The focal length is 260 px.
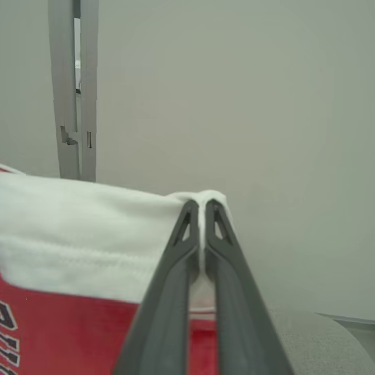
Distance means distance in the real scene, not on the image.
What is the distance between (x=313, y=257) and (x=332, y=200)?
0.575ft

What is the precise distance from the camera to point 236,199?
58.7 centimetres

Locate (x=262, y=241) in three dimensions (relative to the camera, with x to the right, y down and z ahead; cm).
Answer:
(18.9, 13.5, 64.3)

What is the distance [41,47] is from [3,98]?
13.1 cm

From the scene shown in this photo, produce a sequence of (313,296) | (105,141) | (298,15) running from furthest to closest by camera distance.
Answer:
(313,296)
(105,141)
(298,15)

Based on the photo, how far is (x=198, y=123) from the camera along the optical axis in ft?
1.659

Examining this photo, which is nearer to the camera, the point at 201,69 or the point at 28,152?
the point at 201,69

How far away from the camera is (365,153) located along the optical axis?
1.719 feet

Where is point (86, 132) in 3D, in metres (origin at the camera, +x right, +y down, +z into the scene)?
(-0.206, -0.111, 0.525)

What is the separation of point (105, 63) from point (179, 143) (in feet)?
0.654

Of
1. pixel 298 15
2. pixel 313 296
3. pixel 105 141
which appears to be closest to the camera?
pixel 298 15

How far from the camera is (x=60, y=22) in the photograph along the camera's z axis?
43.3 cm

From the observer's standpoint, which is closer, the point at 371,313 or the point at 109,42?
the point at 109,42

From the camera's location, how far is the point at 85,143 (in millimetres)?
537

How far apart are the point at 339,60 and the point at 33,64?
1.807 feet

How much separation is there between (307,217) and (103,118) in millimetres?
508

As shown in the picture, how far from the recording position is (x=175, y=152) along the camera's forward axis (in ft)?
1.763

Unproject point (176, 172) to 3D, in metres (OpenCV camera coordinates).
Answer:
(-0.024, -0.033, 0.559)

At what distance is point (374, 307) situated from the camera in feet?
2.480

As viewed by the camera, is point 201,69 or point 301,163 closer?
point 201,69

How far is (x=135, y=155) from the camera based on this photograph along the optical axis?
54.5 cm

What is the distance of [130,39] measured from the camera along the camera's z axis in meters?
0.441

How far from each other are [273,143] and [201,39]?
0.239 metres
